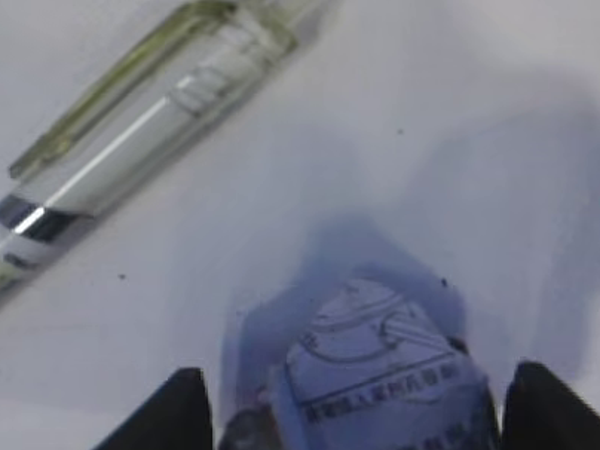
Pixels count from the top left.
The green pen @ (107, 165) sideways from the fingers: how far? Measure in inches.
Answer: left by 1.5 in
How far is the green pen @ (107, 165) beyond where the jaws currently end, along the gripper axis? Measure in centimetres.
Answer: 0.7 cm
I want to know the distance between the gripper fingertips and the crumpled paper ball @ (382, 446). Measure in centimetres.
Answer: 1.4 cm
